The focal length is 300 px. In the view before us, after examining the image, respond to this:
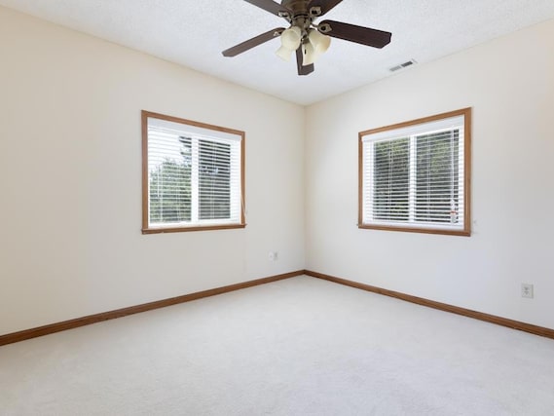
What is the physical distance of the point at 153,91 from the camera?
3.30 m

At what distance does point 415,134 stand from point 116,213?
3423 millimetres

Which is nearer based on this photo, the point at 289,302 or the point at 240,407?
the point at 240,407

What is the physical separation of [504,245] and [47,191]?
423 cm

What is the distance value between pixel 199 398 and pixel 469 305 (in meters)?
2.75

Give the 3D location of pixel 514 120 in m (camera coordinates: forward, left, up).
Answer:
(2.76, -2.21, 0.82)

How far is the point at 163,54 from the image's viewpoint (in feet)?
10.6

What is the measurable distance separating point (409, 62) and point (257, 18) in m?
1.84

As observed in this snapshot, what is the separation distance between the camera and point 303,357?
225 centimetres

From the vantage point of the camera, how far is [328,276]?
4491mm

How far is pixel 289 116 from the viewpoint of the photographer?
15.4 ft

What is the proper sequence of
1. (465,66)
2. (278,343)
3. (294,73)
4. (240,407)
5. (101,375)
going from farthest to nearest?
(294,73), (465,66), (278,343), (101,375), (240,407)

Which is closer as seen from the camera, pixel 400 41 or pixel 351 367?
pixel 351 367

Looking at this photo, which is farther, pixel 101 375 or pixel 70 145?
pixel 70 145

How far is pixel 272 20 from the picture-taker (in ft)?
8.47

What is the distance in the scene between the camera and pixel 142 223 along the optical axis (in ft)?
10.6

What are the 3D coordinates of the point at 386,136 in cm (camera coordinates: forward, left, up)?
(378, -138, 90)

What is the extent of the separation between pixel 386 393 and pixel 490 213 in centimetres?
209

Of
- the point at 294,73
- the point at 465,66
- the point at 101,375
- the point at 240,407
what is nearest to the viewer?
the point at 240,407

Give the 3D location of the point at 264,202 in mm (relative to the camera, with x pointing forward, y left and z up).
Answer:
(4358, 182, 84)

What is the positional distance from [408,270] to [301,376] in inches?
84.0

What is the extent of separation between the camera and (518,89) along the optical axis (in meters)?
2.73

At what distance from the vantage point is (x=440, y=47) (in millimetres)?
3024
